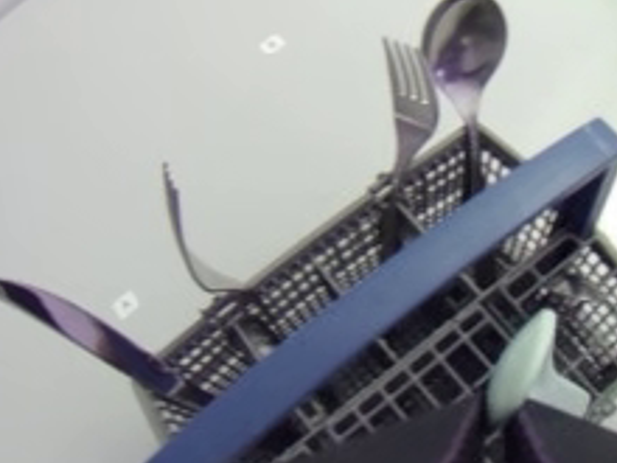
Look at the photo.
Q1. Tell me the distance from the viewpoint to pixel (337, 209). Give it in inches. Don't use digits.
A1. seventeen inches

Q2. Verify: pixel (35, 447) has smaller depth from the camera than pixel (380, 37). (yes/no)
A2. yes

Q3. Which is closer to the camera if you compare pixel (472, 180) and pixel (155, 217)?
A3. pixel (472, 180)

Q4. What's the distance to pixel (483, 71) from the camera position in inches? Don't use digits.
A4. eleven inches

